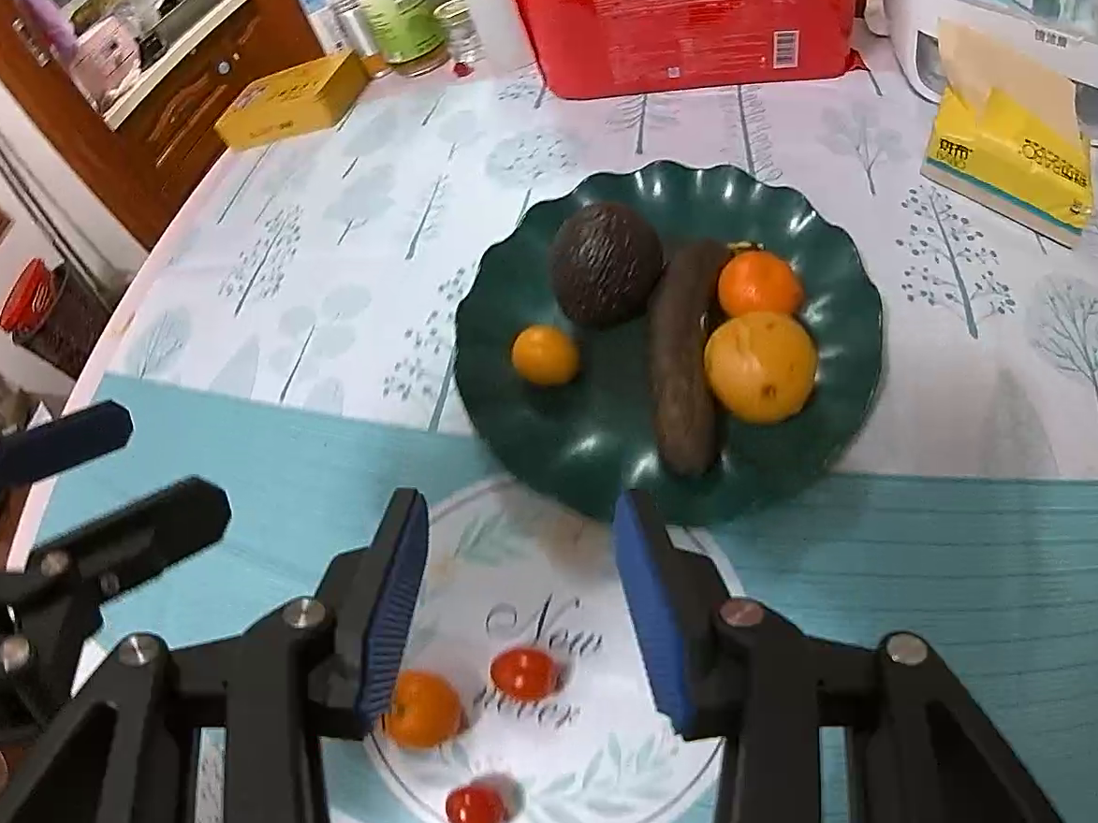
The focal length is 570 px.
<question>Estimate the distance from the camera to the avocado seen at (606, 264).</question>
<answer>Measured from the camera, the avocado seen at (606, 264) is 29.0 centimetres away.</answer>
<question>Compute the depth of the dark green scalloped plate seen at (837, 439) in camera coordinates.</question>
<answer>In this image, the depth of the dark green scalloped plate seen at (837, 439) is roughly 23.3 centimetres.</answer>
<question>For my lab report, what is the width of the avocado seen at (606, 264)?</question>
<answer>The avocado seen at (606, 264) measures 6.1 centimetres across.</answer>
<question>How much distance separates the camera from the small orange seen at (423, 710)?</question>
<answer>The range from the camera to the small orange seen at (423, 710) is 21.3 centimetres.</answer>
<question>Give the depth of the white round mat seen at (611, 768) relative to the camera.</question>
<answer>The depth of the white round mat seen at (611, 768) is 20.4 centimetres.</answer>
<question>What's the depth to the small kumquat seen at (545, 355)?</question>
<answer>The camera sees the small kumquat seen at (545, 355) at a depth of 30.0 centimetres.</answer>
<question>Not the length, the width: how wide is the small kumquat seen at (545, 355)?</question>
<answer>Width-wise, the small kumquat seen at (545, 355) comes in at 3.7 centimetres.</answer>
